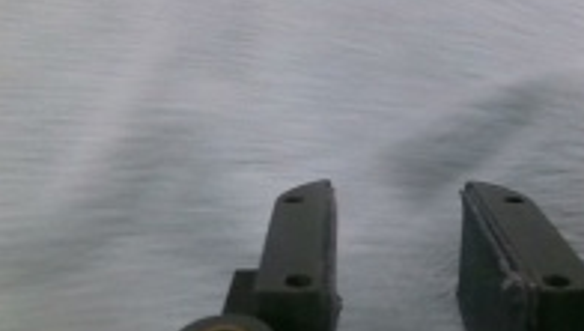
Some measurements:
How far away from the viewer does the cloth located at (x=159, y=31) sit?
21.4 cm
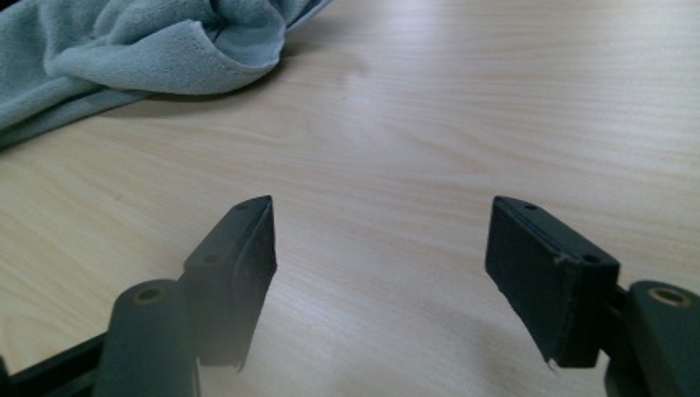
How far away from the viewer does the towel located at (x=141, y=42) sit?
28.3 cm
